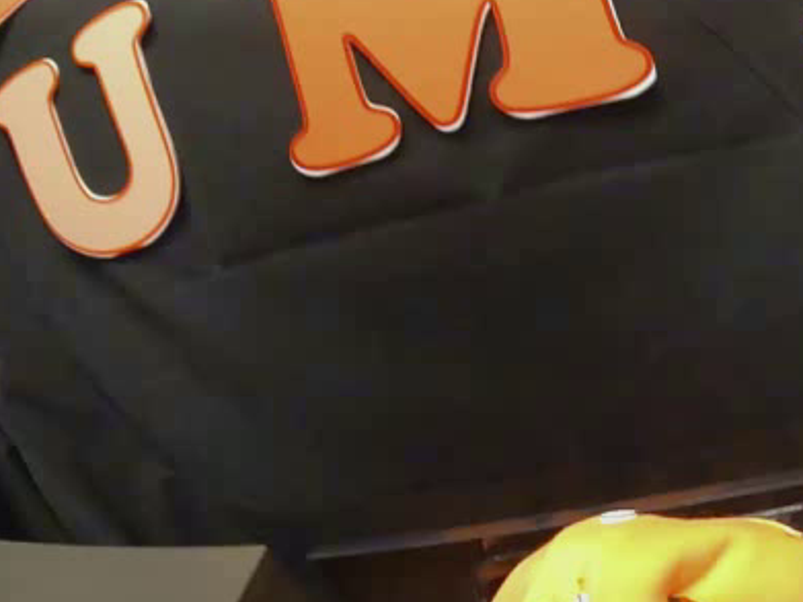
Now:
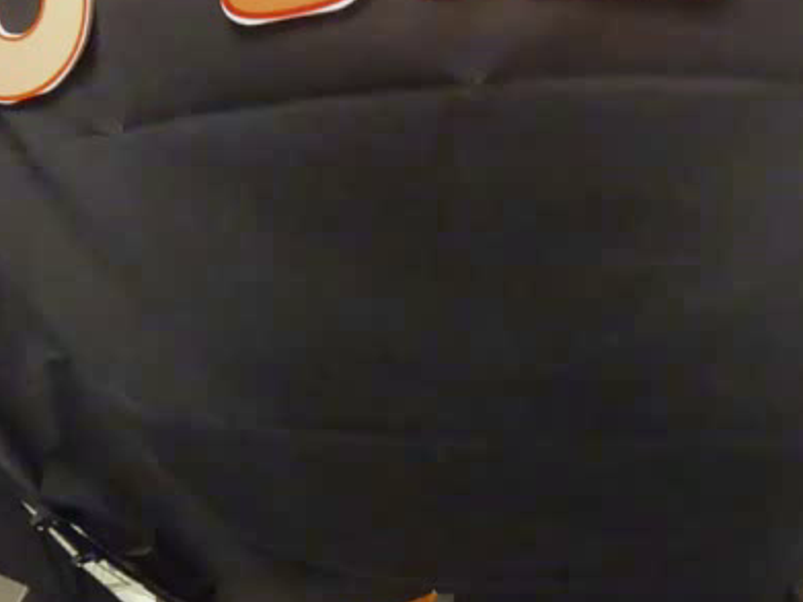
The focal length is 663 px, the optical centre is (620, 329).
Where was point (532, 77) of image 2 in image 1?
[533, 186]
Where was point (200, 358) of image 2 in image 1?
[310, 446]
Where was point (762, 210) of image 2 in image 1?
[725, 251]
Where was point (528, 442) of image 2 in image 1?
[594, 468]
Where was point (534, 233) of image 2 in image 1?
[562, 300]
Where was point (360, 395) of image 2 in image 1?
[451, 453]
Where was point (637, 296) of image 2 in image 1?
[650, 334]
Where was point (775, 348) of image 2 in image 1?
[766, 355]
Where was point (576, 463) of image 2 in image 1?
[635, 479]
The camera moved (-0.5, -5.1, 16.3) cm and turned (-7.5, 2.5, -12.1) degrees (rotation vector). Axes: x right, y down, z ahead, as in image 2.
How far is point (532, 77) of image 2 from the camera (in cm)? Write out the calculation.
Same point in image 1: (533, 186)
Lens distortion: too large to triangulate
Estimated depth ≈ 44.2 cm
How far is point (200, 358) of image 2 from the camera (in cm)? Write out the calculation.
Same point in image 1: (310, 446)
Lens distortion: too large to triangulate
Estimated depth ≈ 57.6 cm
